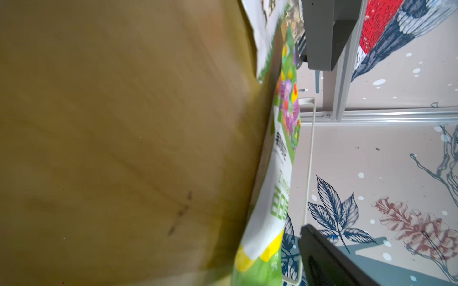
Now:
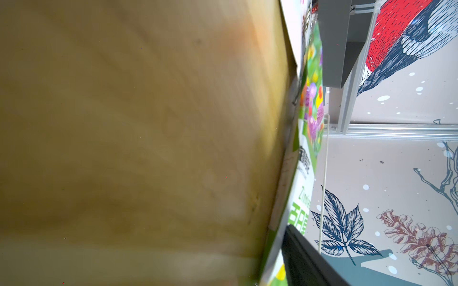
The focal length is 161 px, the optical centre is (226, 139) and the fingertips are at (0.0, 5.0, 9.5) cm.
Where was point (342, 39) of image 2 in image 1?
[330, 17]
